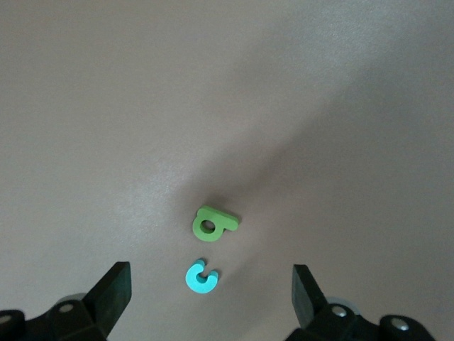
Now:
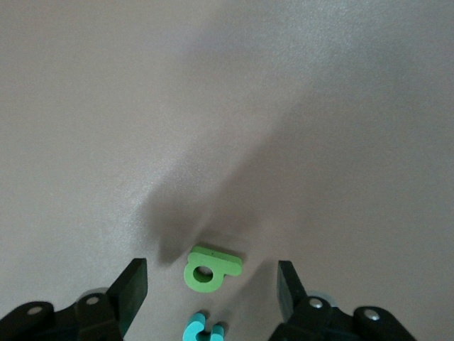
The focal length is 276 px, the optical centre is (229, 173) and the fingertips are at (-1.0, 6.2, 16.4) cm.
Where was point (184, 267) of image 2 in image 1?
[193, 220]
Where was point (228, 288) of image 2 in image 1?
[226, 239]
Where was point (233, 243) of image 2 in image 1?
[234, 205]
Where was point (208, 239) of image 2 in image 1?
[214, 200]
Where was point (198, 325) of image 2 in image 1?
[199, 267]
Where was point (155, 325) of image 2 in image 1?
[165, 266]
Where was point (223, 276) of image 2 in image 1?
[222, 230]
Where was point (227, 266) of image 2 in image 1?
[226, 222]
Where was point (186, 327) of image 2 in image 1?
[189, 269]
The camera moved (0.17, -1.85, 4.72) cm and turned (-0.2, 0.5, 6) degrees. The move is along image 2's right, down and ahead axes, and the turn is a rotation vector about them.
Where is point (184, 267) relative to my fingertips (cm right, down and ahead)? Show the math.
Match in image 1: (193, 220)
Lens distortion: small
With the camera's turn undone = (193, 220) rotated by (0.2, -0.5, -6) degrees = (196, 223)
Shift in y = 223 - 267 = -44 px
Pixels from centre = 223 - 173 = 50 px
Depth = (focal length · move down - pixels from centre · move ahead) / shift = (276 · (-1.85) - 50 · 4.72) / (-44) = (-510.6 - 236) / (-44) = -746.6 / (-44) = 17.0 cm
Right of the camera = (x - centre x) · depth / focal length = (184 - 229) · 17.0 / 276 = -2.8 cm
Down from the camera = (y - centre y) · depth / focal length = (267 - 173) · 17.0 / 276 = 5.8 cm
Offset = (right, down, depth) - fingertips = (-2.8, 5.8, 17.0) - (-1.0, 6.2, 16.4) = (-1.8, -0.4, 0.6) cm
Would the fingertips close on that exact spot? maybe
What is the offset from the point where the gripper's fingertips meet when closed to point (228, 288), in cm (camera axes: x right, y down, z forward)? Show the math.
Match in image 1: (226, 239)
Lens distortion: small
With the camera's turn undone = (226, 239) rotated by (0.2, -0.5, -6) degrees = (230, 238)
Shift in y = 238 - 288 = -50 px
Pixels from centre = 238 - 173 = 65 px
Depth = (focal length · move down - pixels from centre · move ahead) / shift = (276 · (-1.85) - 65 · 4.72) / (-50) = (-510.6 - 306.8) / (-50) = -817.4 / (-50) = 16.3 cm
Right of the camera = (x - centre x) · depth / focal length = (228 - 229) · 16.3 / 276 = -0.1 cm
Down from the camera = (y - centre y) · depth / focal length = (288 - 173) · 16.3 / 276 = 6.8 cm
Offset = (right, down, depth) - fingertips = (-0.1, 6.8, 16.3) - (-1.0, 6.2, 16.4) = (0.9, 0.6, -0.1) cm
Would the fingertips close on that exact spot? yes
